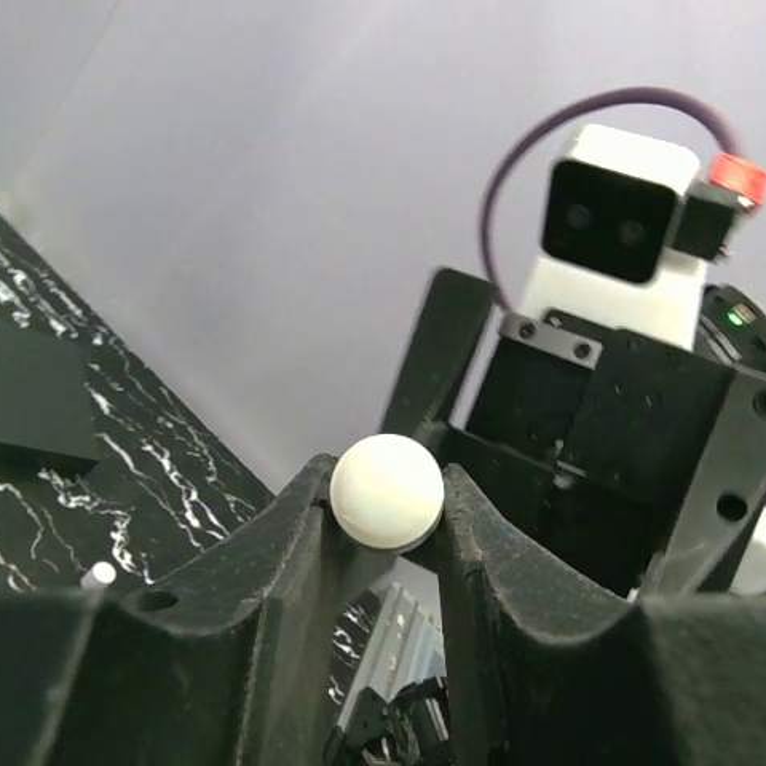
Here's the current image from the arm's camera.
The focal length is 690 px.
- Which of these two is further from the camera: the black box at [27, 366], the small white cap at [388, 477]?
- I think the black box.
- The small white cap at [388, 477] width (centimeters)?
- Maybe 1.8 cm.
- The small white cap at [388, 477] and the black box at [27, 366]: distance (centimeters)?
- About 67.0 cm, straight-line.
